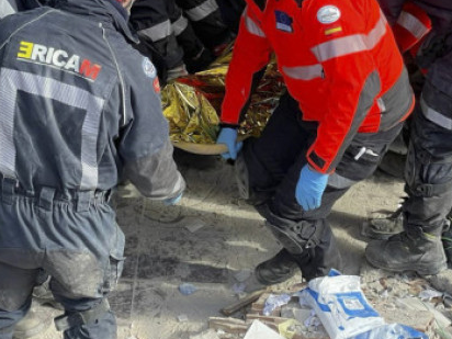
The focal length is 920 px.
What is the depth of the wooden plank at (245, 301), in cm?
473.8
